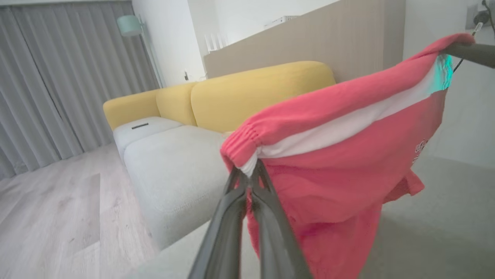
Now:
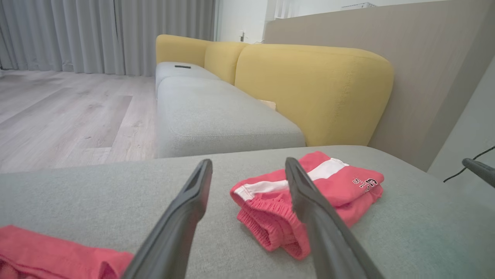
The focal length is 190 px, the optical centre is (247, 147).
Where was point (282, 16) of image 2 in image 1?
[215, 48]
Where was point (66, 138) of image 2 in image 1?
[48, 251]
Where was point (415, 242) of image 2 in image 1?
[416, 240]
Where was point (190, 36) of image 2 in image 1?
[135, 90]
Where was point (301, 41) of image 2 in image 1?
[241, 65]
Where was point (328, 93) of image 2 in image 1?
hidden
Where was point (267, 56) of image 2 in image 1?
[217, 91]
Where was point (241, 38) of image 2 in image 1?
[185, 78]
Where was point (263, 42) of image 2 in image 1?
[208, 75]
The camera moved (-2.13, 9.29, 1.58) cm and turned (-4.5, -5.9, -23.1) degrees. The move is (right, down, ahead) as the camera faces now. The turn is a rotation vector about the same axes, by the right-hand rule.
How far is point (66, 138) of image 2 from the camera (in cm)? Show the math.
Match in image 1: (48, 251)
Lens distortion: too large to triangulate
Estimated depth ≈ 108.4 cm
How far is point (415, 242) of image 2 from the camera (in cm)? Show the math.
Match in image 1: (416, 240)
Lens distortion: too large to triangulate
Estimated depth ≈ 27.4 cm
